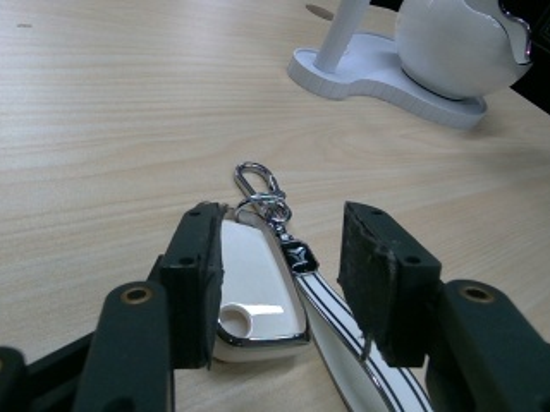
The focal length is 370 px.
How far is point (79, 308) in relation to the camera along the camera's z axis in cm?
12.5

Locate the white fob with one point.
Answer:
[255,292]

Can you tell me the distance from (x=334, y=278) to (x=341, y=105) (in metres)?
0.18

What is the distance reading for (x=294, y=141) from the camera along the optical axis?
249mm

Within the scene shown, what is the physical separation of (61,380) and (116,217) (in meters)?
0.10

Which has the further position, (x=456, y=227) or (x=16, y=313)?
(x=456, y=227)

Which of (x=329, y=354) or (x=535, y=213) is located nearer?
(x=329, y=354)

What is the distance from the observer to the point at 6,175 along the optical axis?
149mm

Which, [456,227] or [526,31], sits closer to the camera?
[456,227]

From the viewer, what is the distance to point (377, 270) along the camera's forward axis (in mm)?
81

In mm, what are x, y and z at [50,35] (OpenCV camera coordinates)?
(-146, -111, 232)

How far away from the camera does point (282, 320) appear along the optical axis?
137mm

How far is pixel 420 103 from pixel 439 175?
0.313 feet

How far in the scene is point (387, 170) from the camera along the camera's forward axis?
10.54 inches

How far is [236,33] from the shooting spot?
34.4cm

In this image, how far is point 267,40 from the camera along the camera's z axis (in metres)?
0.36

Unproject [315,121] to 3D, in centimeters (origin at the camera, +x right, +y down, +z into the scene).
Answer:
(2.9, -6.3, 27.9)

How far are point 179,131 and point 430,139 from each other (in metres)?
0.23

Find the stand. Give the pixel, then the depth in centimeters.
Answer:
[368, 66], 36.3 centimeters
